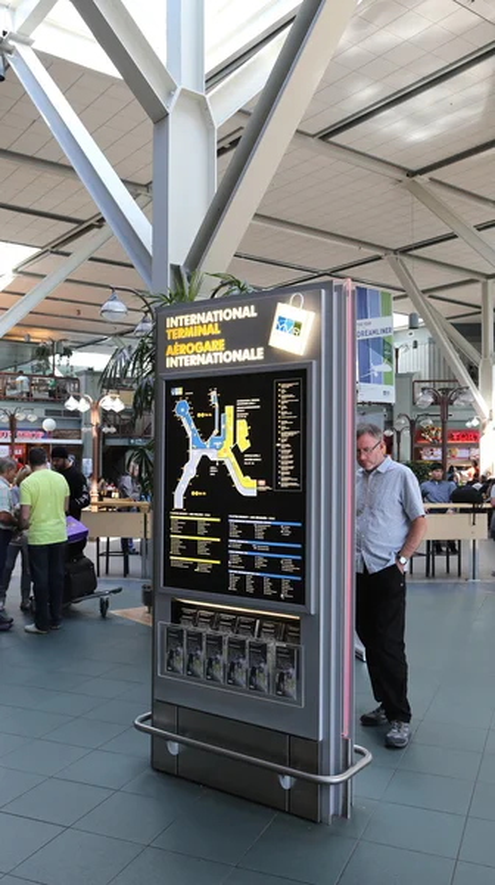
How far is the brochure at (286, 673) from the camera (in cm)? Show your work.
Opposite edges: (287, 644), (286, 700)
Physical size ≈ 22.7 cm
Apparent size = sqrt((287 - 286)^2 + (700 - 644)^2) = 56 px
Focal length ≈ 740 px
Depth = focal length * physical size / apparent size = 740 * 22.7 / 56 = 300.0 cm
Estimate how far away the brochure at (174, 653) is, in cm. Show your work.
Opposite edges: (175, 625), (175, 675)
Physical size ≈ 22.7 cm
Apparent size = 675 - 625 = 50 px
Depth = focal length * physical size / apparent size = 740 * 22.7 / 50 = 336.0 cm
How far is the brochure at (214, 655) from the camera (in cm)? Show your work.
Opposite edges: (215, 633), (214, 682)
Physical size ≈ 21.5 cm
Apparent size = sqrt((215 - 214)^2 + (682 - 633)^2) = 49 px
Depth = focal length * physical size / apparent size = 740 * 21.5 / 49 = 324.7 cm
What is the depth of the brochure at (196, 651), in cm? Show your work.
Opposite edges: (195, 630), (195, 678)
Physical size ≈ 21.5 cm
Apparent size = 678 - 630 = 48 px
Depth = focal length * physical size / apparent size = 740 * 21.5 / 48 = 331.5 cm
